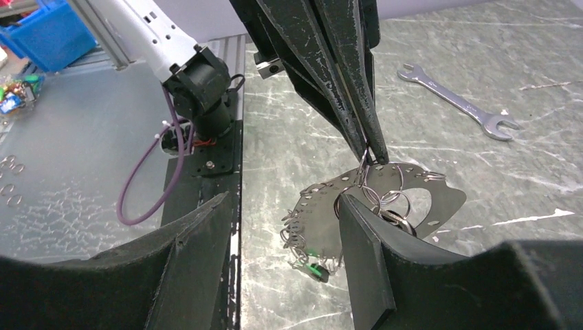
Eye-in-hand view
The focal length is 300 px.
**Determine whether the wrench located at (489, 120) is within 700mm of the end-effector fingertips. (Y/N)**
Y

